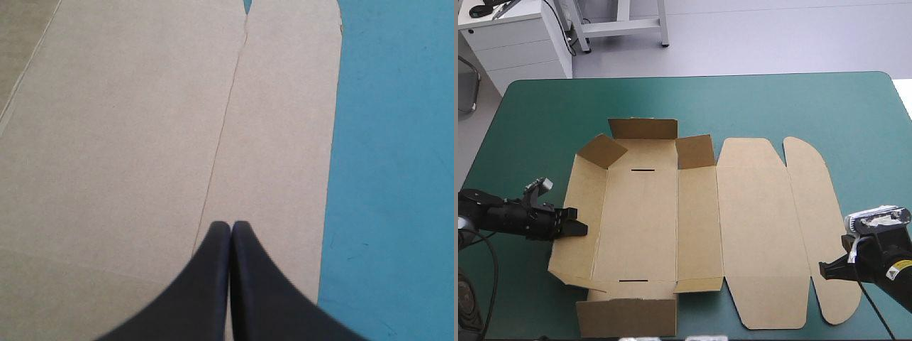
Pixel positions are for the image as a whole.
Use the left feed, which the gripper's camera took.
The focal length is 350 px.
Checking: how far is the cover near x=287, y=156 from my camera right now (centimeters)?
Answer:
Approximately 30.7 cm
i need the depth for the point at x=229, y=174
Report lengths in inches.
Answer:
Approximately 11.7 in
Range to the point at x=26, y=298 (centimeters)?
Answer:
Approximately 25.1 cm
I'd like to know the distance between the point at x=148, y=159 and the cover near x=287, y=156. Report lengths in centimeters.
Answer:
Approximately 12.1 cm
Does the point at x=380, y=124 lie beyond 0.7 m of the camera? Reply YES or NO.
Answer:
NO
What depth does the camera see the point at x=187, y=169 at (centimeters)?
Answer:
Approximately 29.6 cm
